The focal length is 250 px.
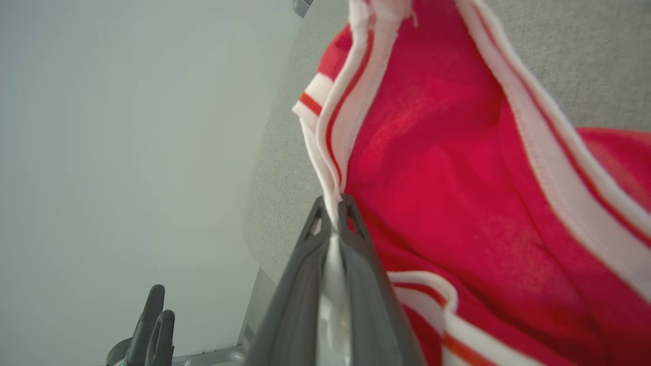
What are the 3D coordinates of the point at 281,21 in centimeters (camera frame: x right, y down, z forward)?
(-14.3, -52.2, 80.2)

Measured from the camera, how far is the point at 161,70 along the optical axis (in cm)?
64.9

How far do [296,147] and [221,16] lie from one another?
1.938 ft

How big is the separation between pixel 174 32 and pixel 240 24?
185 mm

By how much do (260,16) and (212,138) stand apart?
402 millimetres

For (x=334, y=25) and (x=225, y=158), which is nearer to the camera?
(x=334, y=25)

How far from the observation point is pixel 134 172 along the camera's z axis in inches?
22.58

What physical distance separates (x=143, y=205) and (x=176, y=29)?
0.461 metres

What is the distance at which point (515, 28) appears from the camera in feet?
0.559

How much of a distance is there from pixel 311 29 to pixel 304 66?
3.66 inches

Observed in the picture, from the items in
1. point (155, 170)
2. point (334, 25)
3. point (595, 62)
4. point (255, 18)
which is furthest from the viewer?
point (255, 18)

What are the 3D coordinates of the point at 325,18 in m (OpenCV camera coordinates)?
(0.000, -0.281, 0.425)

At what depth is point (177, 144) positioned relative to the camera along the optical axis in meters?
0.679

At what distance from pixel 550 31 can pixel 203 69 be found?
0.768m

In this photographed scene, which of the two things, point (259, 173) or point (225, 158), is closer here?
point (259, 173)

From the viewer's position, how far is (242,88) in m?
0.775

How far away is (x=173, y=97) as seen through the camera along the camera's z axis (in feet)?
2.225

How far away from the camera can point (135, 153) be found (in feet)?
1.879

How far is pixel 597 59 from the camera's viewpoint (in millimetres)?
132

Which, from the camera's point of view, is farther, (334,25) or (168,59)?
(168,59)

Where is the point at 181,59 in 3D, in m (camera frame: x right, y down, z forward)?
(-0.391, -0.332, 0.667)

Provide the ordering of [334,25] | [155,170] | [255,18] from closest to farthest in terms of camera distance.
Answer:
[334,25] → [155,170] → [255,18]

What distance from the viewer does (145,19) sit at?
1.975 ft
